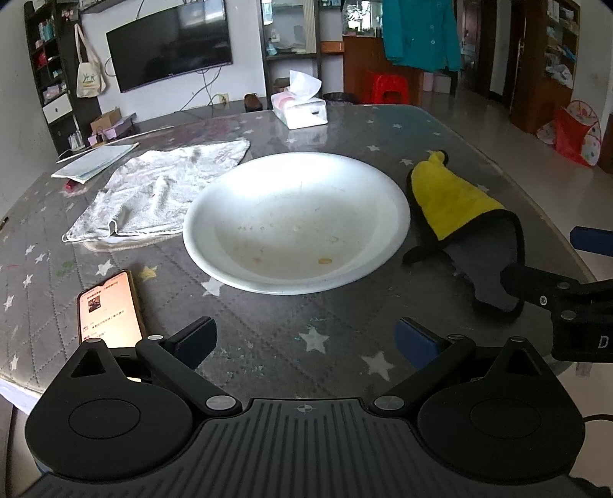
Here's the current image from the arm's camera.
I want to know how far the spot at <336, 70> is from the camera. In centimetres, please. Approximately 202.1 centimetres.
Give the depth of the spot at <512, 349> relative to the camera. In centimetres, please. I'd estimate 7.2 centimetres.
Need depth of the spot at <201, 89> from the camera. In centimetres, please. The camera is 208.6 centimetres from the spot at <201, 89>.
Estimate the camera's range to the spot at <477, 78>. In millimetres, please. Close to 3585 millimetres.
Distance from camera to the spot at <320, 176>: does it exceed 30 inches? nope
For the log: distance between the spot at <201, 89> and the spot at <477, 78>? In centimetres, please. About 444.4 centimetres apart.
